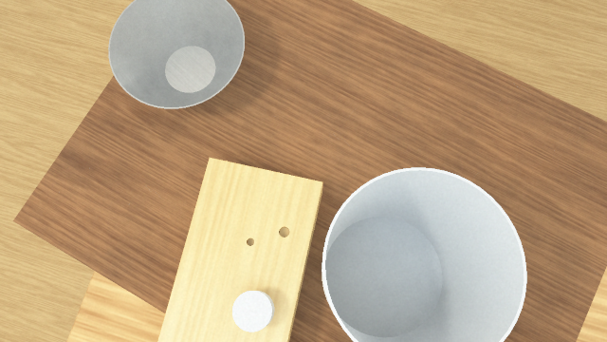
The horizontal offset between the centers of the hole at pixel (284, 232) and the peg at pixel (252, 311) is 7.6 centimeters.
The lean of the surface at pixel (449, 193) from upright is 1 degree.
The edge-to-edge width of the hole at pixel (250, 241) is 0.7 centimeters.
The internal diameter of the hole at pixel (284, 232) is 1.0 centimeters.
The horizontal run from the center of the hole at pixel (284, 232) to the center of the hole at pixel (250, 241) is 3.3 centimeters.
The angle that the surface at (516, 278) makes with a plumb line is 0 degrees.
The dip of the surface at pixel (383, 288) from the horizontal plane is 0 degrees.
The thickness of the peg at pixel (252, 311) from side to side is 3.5 centimeters.
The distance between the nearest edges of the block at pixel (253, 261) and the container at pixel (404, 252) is 1.6 centimeters.
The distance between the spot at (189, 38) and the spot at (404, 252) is 33.9 centimeters.
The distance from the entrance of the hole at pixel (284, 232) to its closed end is 1.0 centimeters.
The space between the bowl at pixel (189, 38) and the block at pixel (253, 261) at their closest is 5.4 centimeters.
